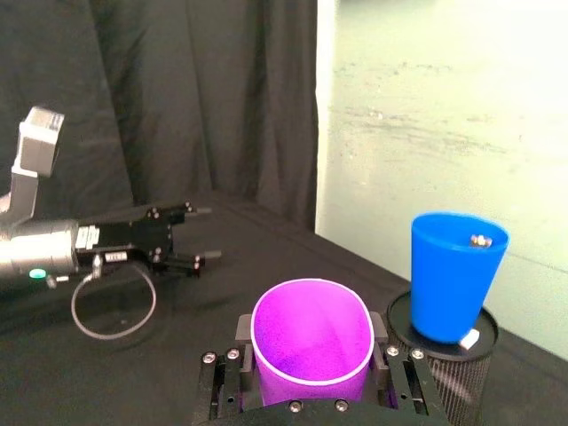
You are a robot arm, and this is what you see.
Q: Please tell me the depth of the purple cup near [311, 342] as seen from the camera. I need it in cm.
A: 17.0 cm
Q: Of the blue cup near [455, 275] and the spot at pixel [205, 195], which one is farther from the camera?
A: the spot at pixel [205, 195]
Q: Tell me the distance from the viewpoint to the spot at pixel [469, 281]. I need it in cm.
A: 22.4 cm
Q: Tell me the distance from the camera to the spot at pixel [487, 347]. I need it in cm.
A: 25.0 cm
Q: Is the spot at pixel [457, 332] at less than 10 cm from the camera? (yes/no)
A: no
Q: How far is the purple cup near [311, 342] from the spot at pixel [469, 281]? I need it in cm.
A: 12.1 cm
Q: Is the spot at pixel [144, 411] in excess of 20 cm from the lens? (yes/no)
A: yes
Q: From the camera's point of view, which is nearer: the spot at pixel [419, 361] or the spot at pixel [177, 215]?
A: the spot at pixel [419, 361]
